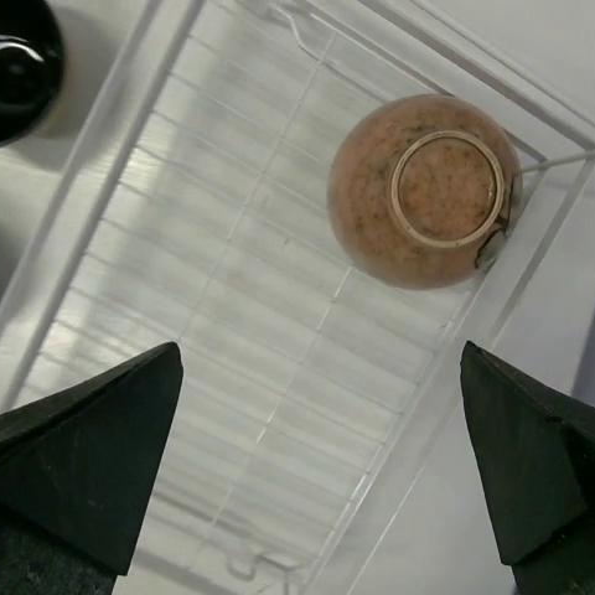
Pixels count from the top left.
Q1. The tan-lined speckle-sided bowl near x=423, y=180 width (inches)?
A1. 4.6 in

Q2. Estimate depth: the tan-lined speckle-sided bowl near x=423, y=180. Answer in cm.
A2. 27.7 cm

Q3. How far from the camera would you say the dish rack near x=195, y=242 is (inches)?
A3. 14.8 in

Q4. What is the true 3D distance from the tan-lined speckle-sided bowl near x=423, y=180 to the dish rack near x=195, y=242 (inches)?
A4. 7.4 in

